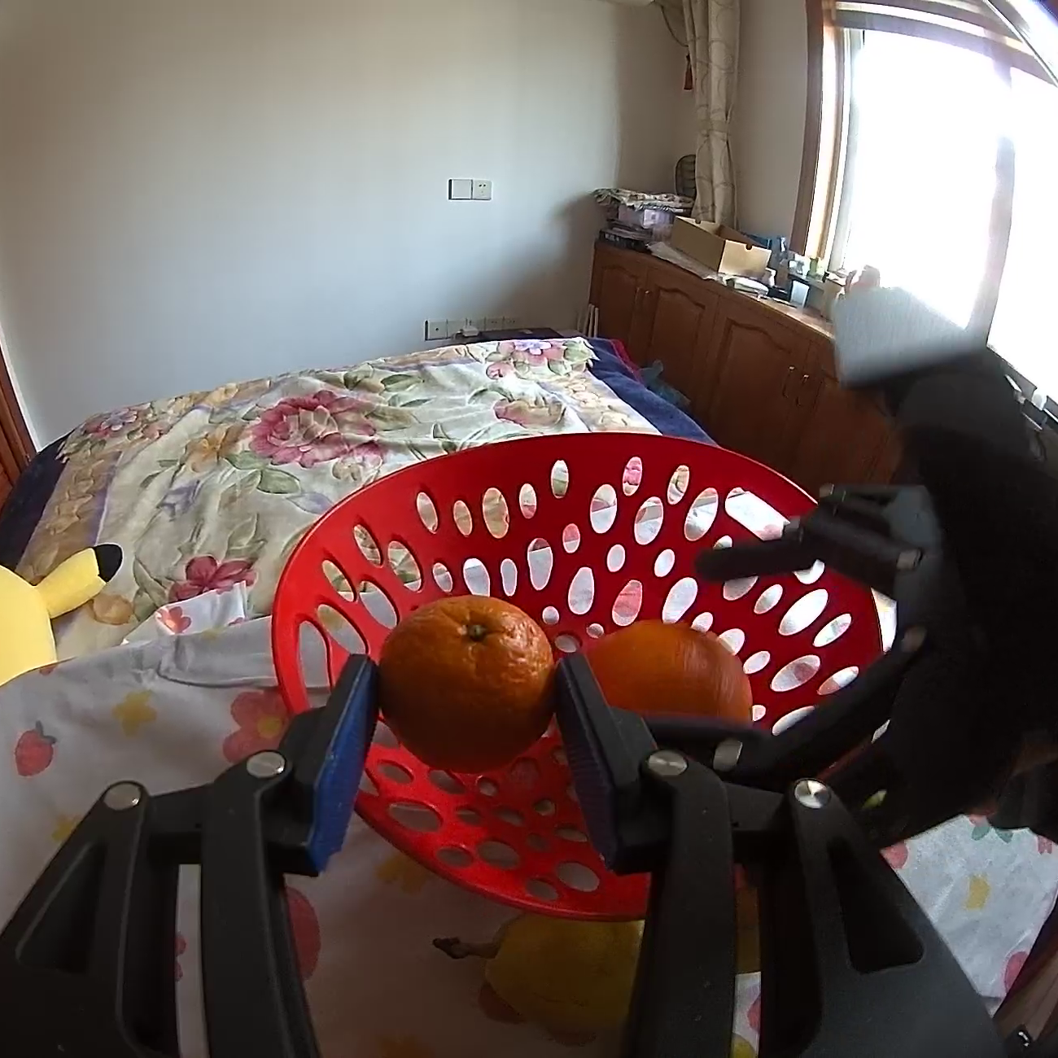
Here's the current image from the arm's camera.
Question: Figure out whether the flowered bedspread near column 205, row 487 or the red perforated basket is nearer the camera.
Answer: red perforated basket

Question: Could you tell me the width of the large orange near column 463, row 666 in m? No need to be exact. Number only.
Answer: 0.04

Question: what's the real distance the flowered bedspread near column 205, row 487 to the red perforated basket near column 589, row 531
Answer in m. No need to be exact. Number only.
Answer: 0.77

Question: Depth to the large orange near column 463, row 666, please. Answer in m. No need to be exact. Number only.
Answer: 0.11

